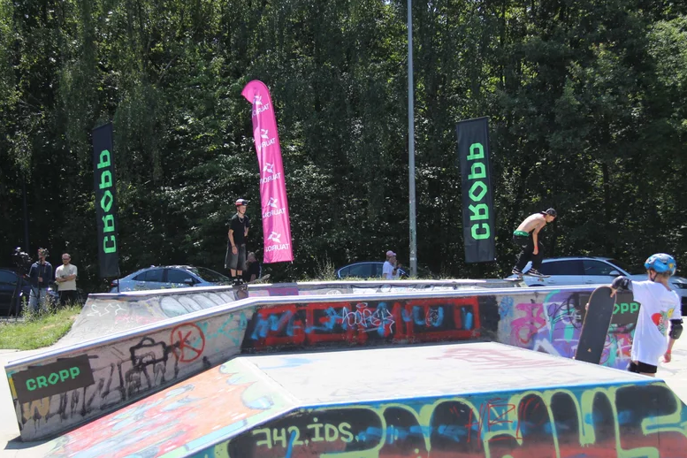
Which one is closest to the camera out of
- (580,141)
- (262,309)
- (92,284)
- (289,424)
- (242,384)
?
(289,424)

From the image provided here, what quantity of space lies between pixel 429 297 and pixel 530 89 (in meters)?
19.3

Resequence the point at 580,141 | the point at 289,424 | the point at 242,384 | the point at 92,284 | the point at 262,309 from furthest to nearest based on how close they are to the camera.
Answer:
the point at 92,284 → the point at 580,141 → the point at 262,309 → the point at 242,384 → the point at 289,424

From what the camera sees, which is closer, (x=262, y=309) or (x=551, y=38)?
(x=262, y=309)

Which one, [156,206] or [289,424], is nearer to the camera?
[289,424]

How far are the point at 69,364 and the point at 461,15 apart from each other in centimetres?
2270

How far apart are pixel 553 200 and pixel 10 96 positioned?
19.1 meters

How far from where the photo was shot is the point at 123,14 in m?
26.8

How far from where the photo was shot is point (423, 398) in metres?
5.11

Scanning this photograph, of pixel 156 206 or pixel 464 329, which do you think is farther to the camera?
pixel 156 206

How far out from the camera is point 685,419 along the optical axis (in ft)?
17.5

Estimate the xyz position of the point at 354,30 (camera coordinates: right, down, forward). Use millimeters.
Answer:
(386, -6623, 25760)

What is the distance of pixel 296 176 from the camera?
25784 mm

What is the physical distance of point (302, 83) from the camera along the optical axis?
25.1 metres

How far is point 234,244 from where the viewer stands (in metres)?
12.9

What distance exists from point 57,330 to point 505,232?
18638mm

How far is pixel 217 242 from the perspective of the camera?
86.1 feet

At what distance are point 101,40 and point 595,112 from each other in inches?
677

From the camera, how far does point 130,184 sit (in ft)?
87.4

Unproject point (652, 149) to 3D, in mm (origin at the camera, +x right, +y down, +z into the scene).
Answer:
(10145, -2593, 25156)

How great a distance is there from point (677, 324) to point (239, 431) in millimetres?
3743

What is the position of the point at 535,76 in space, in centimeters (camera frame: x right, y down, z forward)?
(648, -514, 2594)

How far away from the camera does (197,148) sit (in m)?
27.3
